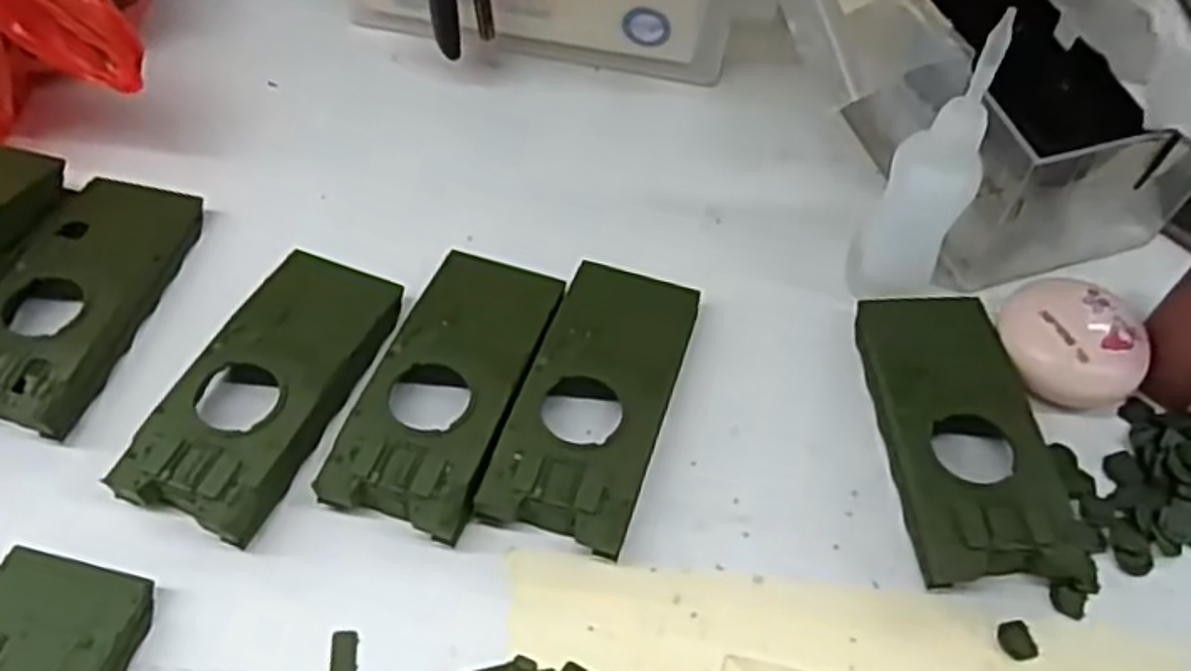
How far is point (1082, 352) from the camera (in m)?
0.324
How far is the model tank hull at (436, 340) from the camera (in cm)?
32.1
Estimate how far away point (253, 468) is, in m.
0.309
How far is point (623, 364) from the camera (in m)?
0.310
